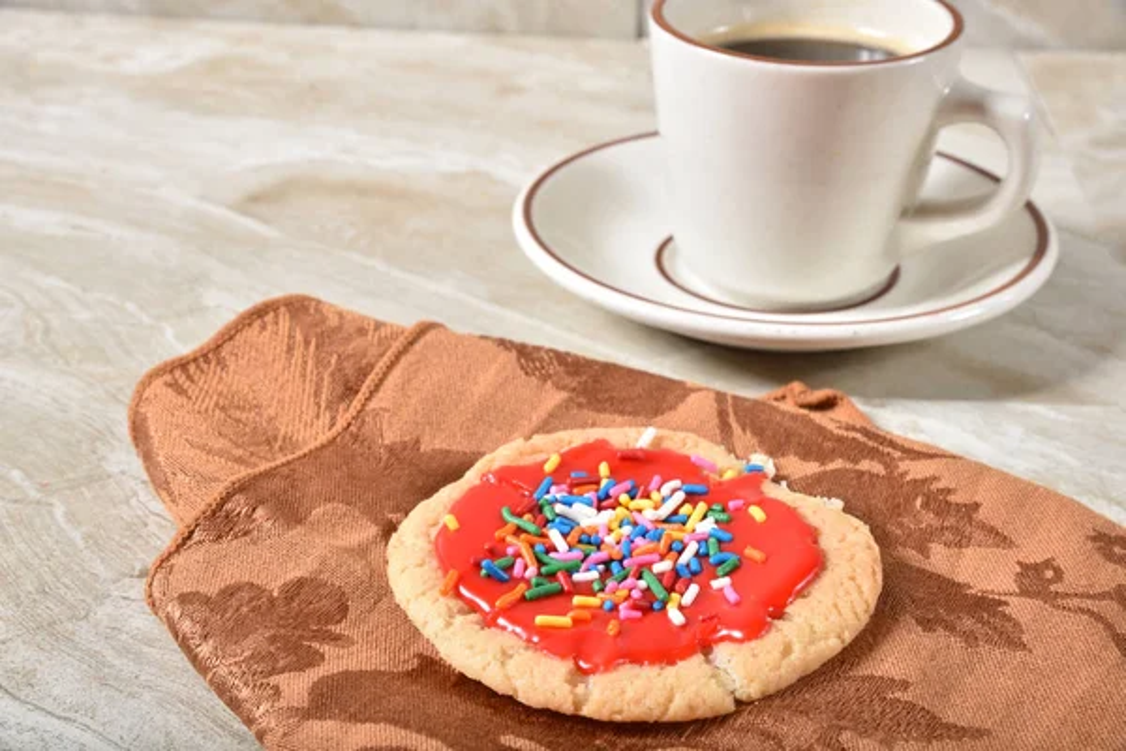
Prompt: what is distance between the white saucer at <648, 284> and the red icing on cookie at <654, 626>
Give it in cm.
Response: approx. 15.7cm

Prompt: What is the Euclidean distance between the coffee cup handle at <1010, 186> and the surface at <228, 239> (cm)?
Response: approx. 22.7cm

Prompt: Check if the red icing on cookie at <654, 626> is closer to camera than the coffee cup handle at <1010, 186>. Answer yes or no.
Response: yes

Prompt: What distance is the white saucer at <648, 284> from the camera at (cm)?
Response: approx. 54.2cm

